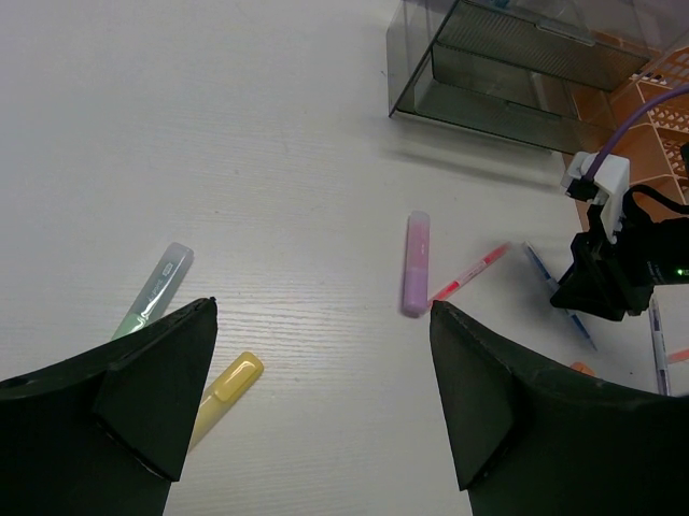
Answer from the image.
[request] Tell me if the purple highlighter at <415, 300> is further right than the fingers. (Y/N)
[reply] Y
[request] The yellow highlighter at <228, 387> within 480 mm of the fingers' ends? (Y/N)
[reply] Y
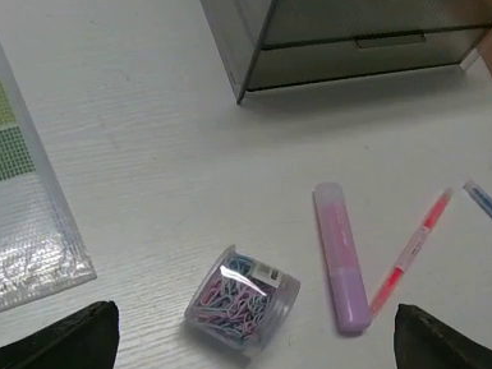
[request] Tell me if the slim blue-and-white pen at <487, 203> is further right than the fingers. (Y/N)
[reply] Y
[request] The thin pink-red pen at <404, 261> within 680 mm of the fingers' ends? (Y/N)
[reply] Y
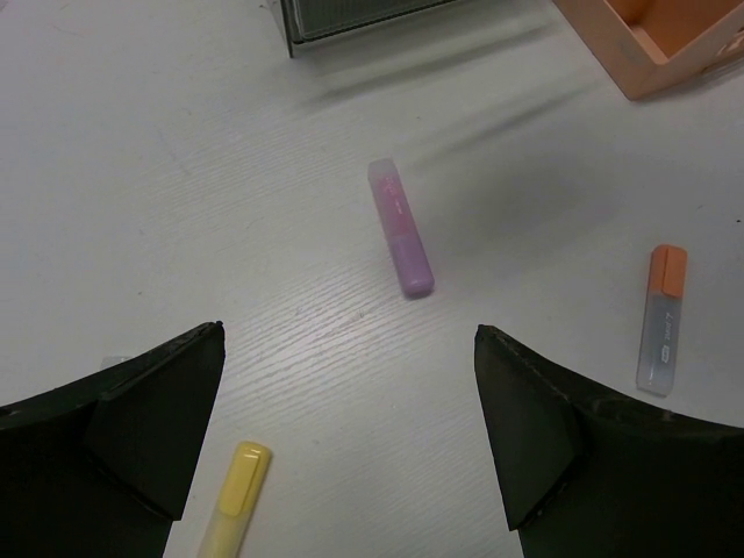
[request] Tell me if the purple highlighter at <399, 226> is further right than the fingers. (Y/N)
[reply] Y
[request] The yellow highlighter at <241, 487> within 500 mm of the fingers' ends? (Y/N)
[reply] Y
